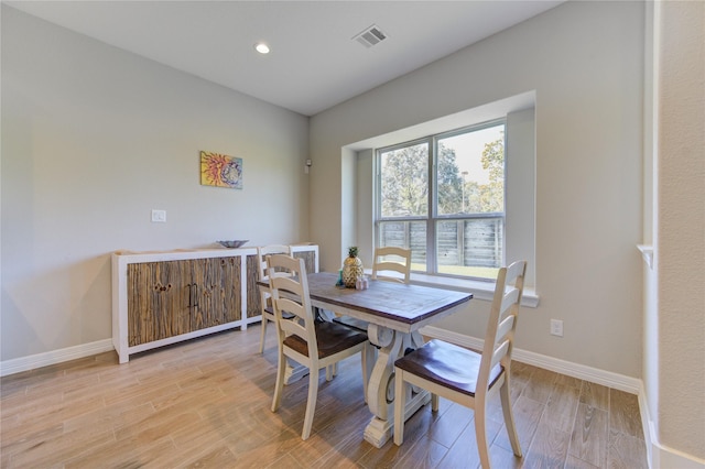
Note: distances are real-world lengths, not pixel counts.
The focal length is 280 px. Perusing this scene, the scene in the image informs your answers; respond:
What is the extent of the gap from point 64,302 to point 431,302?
3.05 metres

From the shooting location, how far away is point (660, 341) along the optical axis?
1020mm

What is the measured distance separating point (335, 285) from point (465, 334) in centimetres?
149

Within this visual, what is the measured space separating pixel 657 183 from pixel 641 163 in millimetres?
1145

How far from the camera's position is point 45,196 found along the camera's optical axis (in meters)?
2.31

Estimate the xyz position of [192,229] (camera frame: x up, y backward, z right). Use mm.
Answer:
(55, -3125, -1793)

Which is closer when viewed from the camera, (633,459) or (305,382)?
(633,459)

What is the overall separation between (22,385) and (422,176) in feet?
13.1

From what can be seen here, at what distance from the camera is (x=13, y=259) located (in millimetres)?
2195

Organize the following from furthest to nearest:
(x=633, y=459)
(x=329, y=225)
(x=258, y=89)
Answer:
(x=329, y=225) → (x=258, y=89) → (x=633, y=459)

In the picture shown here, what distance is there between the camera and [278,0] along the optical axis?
81.4 inches

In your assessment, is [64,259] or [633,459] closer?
[633,459]

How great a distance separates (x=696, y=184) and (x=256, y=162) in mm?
3722

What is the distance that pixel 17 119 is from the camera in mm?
2205

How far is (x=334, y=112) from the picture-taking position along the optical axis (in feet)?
12.9

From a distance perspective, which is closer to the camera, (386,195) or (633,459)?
(633,459)

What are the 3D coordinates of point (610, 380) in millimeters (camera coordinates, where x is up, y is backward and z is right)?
(-1016, -1944, 1798)

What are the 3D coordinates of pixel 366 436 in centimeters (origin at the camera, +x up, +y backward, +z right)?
(-107, -148, 7)

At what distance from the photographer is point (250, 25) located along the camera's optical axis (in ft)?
7.68

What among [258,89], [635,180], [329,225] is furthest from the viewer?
[329,225]

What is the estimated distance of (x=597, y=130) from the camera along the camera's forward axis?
2002mm

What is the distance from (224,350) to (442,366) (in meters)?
2.09

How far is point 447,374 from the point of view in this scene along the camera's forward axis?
130 cm
